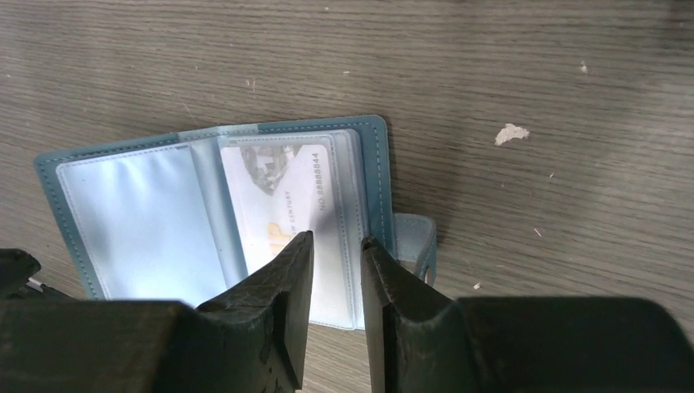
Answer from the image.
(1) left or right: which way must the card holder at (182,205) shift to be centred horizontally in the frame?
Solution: right
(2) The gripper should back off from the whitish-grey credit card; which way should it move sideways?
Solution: right
